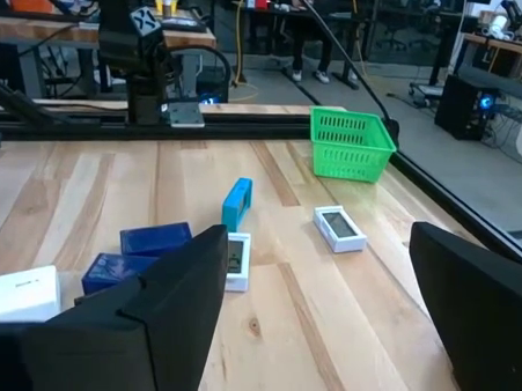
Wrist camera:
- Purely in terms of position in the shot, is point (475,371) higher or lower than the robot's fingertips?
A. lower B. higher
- A.
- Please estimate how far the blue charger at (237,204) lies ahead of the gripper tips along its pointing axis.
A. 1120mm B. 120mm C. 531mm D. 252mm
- D.
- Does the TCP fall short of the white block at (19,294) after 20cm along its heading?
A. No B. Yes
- A.
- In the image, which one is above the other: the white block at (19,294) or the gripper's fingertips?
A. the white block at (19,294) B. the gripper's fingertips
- B.
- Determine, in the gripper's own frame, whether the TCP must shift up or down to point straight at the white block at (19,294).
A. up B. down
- B.
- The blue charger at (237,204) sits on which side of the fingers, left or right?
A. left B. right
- A.
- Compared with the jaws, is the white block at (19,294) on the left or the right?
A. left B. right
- A.
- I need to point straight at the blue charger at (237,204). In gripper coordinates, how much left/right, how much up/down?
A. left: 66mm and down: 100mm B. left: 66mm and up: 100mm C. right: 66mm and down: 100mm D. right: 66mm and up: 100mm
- A.
